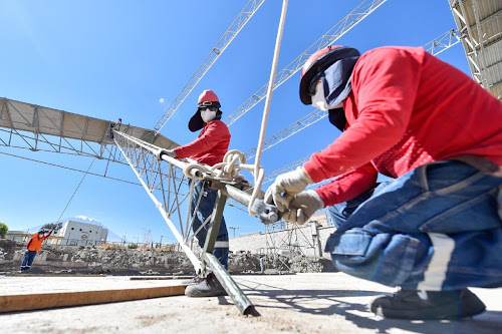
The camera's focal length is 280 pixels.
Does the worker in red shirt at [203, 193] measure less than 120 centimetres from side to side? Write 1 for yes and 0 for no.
1
